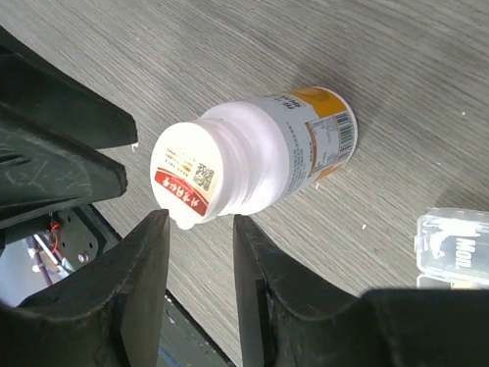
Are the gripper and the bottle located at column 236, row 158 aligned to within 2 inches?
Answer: Yes
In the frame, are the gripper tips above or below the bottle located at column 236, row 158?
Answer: Below
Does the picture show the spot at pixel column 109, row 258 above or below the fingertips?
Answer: Below
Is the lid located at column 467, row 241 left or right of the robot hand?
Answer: right
